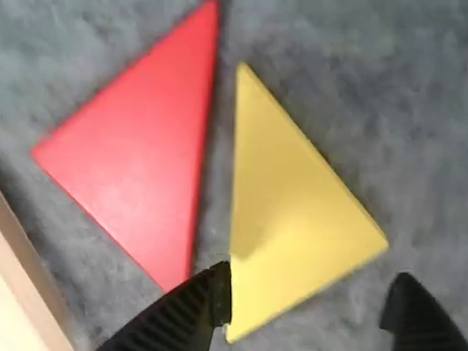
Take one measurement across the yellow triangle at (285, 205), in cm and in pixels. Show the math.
Actual size ≈ 4.3 cm
Edges: (232, 203), (364, 208)
Size in pixels = √((364 − 232)² + (208 − 203)²) = 132 px
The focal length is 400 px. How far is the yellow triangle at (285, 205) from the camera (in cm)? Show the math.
Distance from the camera = focal length × actual size / size in pixels = 400 × 4.3 / 132 = 13.0 cm
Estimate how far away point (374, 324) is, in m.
0.156
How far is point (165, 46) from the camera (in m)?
0.109
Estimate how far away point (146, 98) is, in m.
0.115
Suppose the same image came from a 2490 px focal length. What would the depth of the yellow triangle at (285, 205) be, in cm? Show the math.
Distance from the camera = focal length × actual size / size in pixels = 2490 × 4.3 / 132 = 81.1 cm
